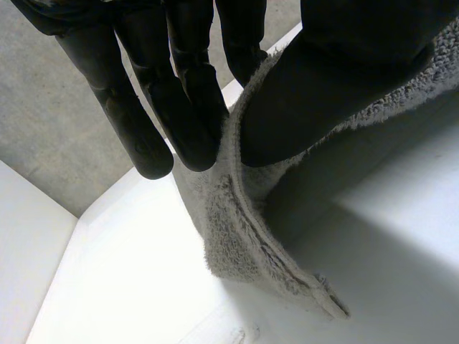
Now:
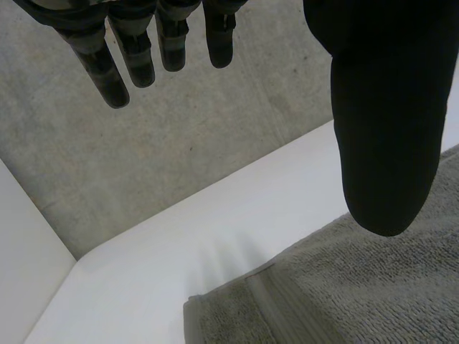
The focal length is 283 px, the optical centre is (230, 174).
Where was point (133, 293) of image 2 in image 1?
[137, 220]
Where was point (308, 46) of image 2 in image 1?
out of view
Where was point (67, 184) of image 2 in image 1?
[44, 146]
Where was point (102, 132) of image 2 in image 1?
[64, 84]
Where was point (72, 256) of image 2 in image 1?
[72, 215]
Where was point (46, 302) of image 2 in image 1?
[59, 255]
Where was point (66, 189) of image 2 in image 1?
[45, 151]
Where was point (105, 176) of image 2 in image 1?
[80, 130]
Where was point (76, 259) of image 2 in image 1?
[77, 217]
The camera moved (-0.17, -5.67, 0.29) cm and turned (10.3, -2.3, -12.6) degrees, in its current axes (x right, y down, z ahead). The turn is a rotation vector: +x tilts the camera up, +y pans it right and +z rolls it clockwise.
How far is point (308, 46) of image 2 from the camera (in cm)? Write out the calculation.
Same point in image 1: out of view, so can't triangulate
Depth ≈ 67.0 cm
